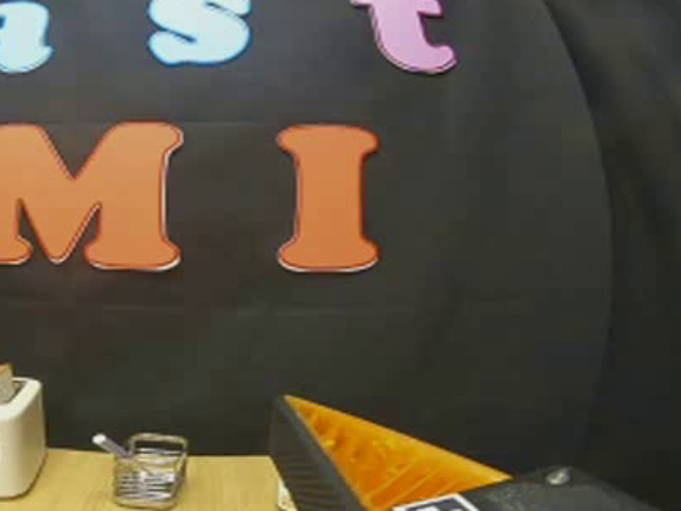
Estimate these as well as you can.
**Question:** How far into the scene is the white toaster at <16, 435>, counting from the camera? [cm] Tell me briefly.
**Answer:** Along the camera's viewing axis, the white toaster at <16, 435> is 51.4 centimeters out.

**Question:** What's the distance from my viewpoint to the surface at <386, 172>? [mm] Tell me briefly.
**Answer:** The surface at <386, 172> sits 919 millimeters from the camera.

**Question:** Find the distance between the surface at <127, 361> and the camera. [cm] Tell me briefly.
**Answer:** From the viewpoint of this photo, the surface at <127, 361> is 82.0 centimeters away.

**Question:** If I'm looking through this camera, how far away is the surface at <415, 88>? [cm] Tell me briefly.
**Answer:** The distance between the lens and the surface at <415, 88> is 94.3 centimeters.

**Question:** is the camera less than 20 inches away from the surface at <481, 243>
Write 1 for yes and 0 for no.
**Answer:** 0

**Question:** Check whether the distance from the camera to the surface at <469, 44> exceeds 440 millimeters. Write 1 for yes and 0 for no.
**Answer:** 1

